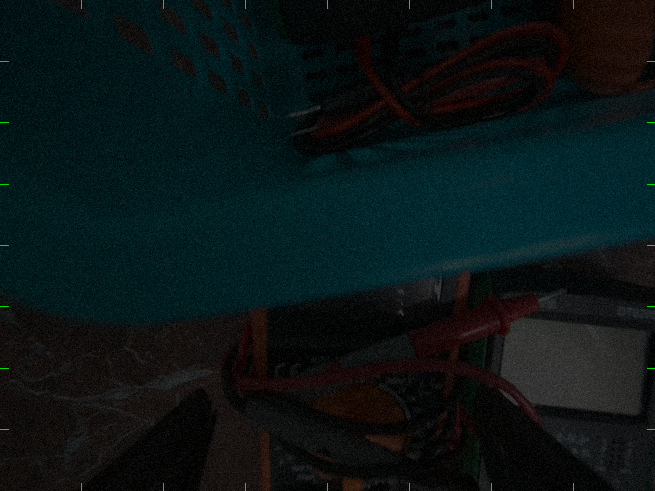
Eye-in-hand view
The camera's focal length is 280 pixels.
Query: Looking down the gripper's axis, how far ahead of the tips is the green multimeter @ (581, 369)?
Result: 2.0 cm
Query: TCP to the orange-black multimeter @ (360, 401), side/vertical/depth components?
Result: 0.6 cm to the right, 0.6 cm down, 0.3 cm forward
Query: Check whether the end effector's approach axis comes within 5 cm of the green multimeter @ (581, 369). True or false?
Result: false
